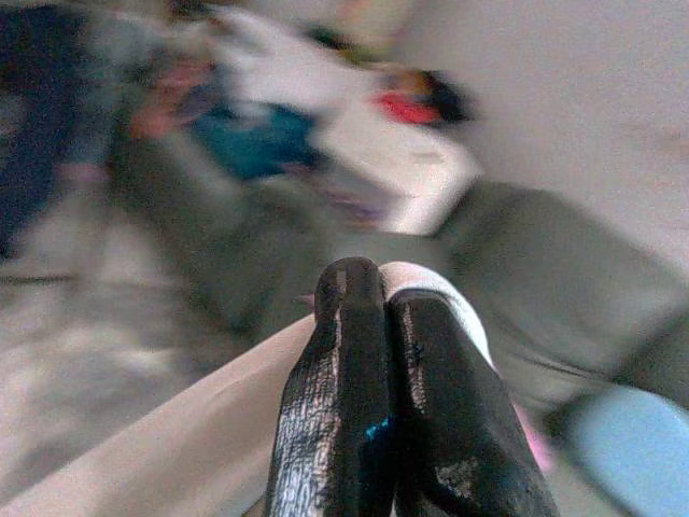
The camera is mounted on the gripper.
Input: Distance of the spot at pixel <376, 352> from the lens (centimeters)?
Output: 6.5cm
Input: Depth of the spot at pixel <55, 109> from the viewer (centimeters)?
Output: 96.6cm
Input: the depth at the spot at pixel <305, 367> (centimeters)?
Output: 6.4cm
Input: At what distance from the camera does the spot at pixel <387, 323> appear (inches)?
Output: 3.0in
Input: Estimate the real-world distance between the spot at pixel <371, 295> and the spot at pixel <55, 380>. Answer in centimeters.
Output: 108.7cm
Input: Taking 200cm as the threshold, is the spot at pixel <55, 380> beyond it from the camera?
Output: no
